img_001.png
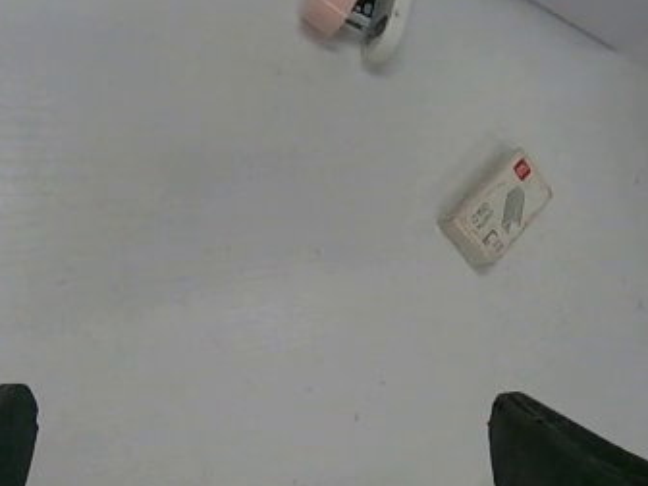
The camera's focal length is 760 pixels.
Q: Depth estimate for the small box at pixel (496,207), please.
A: 359 mm
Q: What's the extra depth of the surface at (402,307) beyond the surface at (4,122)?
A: 63 mm
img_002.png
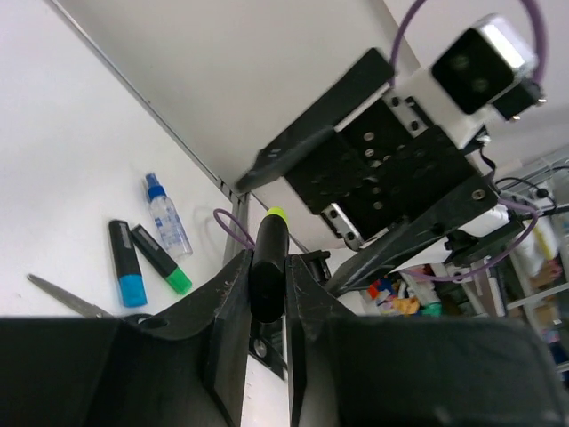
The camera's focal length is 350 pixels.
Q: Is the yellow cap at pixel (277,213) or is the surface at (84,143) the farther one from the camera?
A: The surface at (84,143)
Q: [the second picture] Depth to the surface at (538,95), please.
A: 189 mm
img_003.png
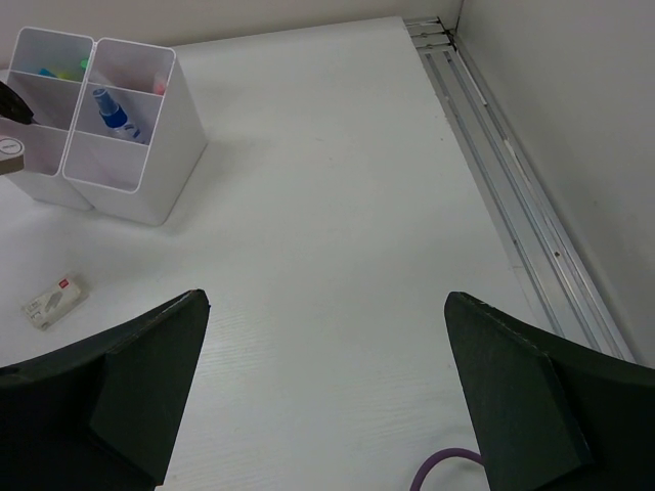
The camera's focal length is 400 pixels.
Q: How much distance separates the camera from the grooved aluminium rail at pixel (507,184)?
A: 511 mm
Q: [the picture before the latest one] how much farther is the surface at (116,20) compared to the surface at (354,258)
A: 388 mm
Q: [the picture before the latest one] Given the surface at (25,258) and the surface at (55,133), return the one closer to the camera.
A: The surface at (25,258)
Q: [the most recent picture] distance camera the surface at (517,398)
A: 92 mm
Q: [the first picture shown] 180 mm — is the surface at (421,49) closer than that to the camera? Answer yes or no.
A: No
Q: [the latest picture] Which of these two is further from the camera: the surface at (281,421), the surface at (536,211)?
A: The surface at (536,211)
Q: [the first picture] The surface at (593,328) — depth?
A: 394 mm
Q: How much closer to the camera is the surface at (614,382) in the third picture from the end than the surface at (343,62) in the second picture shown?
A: 268 mm
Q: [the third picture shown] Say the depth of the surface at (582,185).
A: 468 mm
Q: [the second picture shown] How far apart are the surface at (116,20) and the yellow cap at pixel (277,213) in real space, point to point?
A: 609 mm
